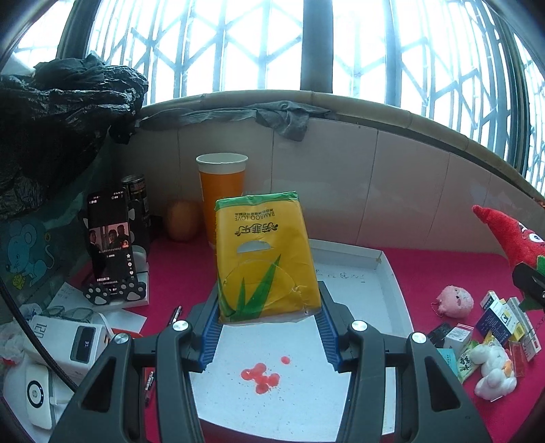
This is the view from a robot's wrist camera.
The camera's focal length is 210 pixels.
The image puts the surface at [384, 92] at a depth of 415 millimeters.
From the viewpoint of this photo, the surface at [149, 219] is 395 millimeters away.
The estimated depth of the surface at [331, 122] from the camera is 331 millimeters.
